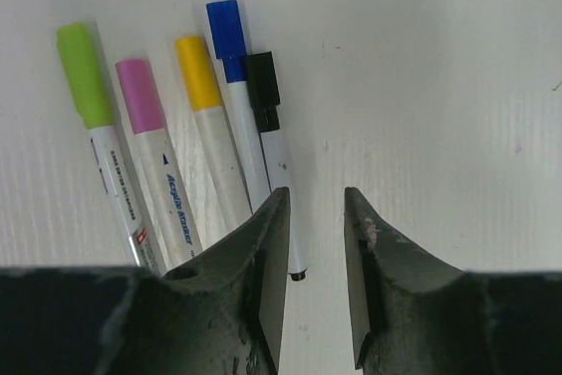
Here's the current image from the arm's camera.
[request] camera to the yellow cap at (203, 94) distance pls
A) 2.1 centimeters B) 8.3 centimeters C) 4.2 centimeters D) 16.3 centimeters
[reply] D
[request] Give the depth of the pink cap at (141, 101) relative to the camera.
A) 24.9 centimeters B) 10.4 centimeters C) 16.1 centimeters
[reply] C
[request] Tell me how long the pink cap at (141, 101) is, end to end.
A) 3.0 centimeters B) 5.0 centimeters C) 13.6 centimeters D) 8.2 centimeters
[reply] A
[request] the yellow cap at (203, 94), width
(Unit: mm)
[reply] 12 millimeters
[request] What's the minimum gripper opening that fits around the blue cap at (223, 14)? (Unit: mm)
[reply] 13 millimeters
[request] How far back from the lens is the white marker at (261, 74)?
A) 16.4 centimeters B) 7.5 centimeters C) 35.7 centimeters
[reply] A
